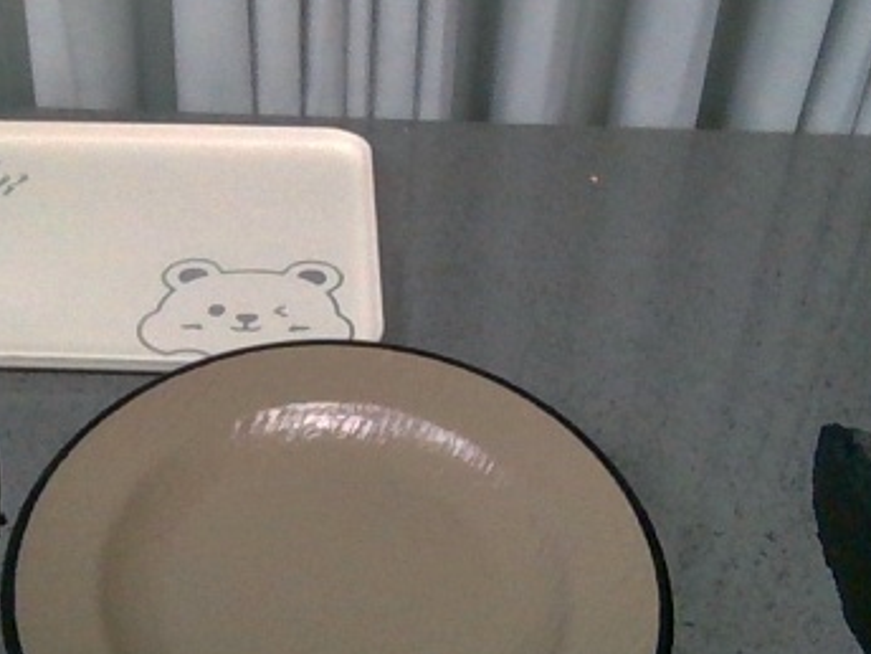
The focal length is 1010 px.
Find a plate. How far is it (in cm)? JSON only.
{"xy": [327, 581], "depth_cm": 36.9}
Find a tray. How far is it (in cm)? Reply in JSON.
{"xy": [107, 247], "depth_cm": 59.8}
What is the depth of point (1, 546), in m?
0.396
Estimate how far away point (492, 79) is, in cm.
75.8
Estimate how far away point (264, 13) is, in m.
0.715
